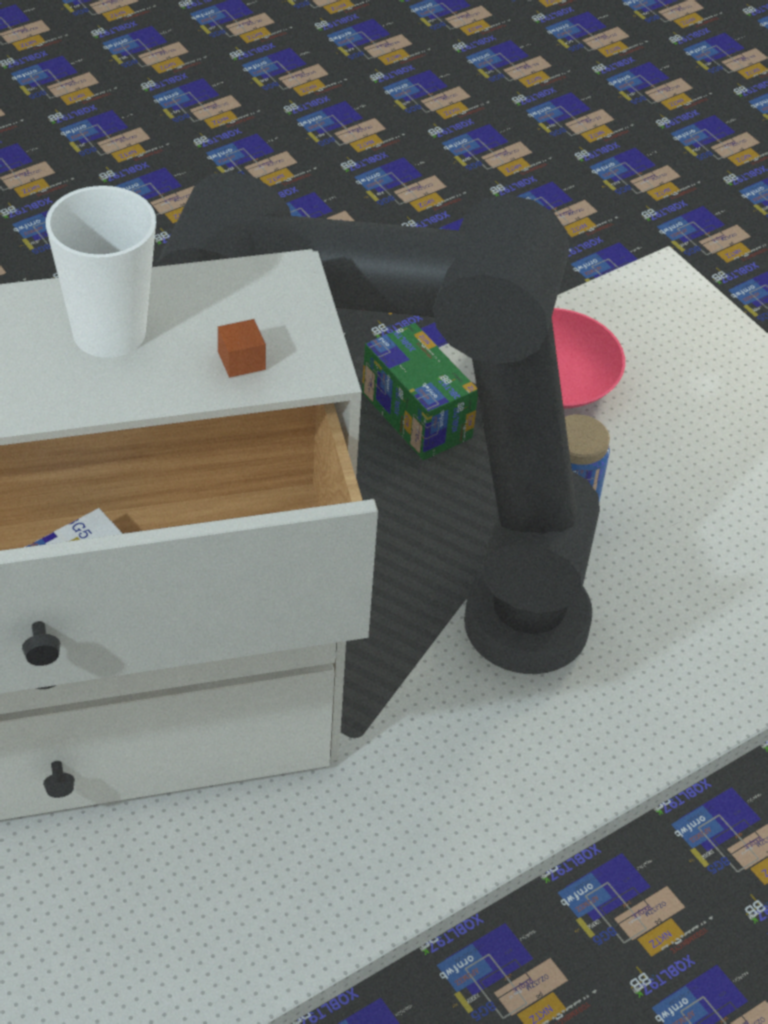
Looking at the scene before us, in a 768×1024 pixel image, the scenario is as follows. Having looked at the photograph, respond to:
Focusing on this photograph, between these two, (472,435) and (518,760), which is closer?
(518,760)

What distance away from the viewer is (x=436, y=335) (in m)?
3.533

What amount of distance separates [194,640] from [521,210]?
45.6 cm

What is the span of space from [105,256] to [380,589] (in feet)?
2.208

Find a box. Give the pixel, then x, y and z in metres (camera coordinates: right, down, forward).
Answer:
(419,391), at (0.038, -0.128, 2.033)

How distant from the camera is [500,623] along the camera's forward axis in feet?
6.190

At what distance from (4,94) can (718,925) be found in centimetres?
225.9

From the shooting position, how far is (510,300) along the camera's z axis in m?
1.548

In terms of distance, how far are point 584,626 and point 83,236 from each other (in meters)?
0.699

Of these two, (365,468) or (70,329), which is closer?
(70,329)

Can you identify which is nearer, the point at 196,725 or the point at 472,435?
the point at 196,725

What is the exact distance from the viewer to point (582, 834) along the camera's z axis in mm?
1773

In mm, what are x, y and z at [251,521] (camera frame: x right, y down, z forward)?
(-94, 7, 1365)

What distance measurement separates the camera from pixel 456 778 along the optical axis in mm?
1806

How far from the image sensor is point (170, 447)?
152.1 cm

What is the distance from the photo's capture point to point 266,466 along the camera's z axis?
156.3 cm

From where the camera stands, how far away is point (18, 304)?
4.875ft

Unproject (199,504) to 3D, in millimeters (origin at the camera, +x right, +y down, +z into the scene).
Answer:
(-151, -6, 1571)
